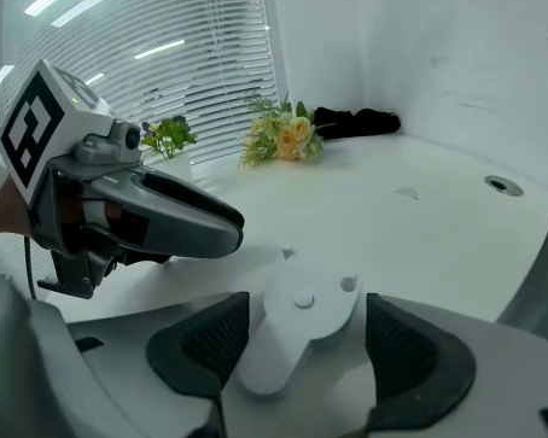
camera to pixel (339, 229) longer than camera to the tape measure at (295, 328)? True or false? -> true
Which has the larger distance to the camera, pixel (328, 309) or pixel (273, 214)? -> pixel (273, 214)
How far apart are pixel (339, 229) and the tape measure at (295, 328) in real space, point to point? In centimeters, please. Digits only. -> 11.1
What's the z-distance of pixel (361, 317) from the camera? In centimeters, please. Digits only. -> 10.3
